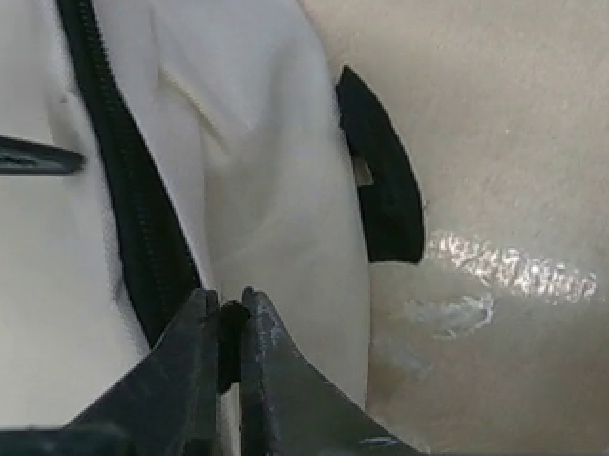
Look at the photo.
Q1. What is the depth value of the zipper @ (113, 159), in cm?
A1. Close to 15.9 cm.

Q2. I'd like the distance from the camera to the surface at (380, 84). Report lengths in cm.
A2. Roughly 26.4 cm from the viewpoint.

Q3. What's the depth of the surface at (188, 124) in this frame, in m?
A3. Roughly 0.219 m from the viewpoint.

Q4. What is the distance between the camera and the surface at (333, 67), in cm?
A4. 26.8 cm from the camera.

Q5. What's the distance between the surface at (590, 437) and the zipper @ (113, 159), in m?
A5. Estimated: 0.172 m.

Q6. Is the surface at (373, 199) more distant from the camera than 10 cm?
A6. yes

